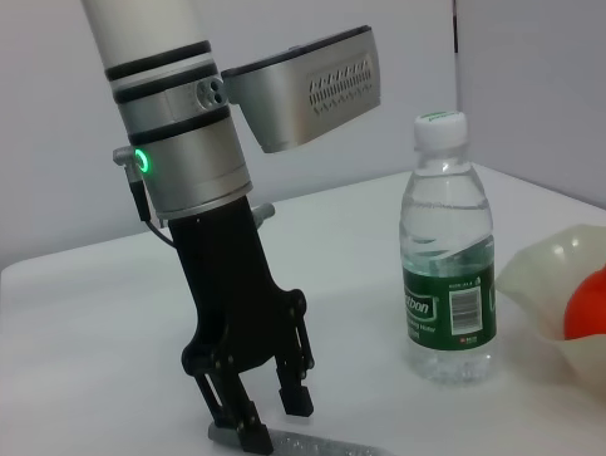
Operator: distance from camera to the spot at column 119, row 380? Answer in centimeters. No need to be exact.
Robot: 57
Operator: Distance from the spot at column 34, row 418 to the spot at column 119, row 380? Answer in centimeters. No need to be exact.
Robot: 7
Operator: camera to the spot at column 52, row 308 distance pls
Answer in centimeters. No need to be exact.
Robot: 72
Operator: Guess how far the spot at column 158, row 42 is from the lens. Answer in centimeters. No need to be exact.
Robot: 36
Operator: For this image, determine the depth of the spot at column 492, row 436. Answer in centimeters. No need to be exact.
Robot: 45
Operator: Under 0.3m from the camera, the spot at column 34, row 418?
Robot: no
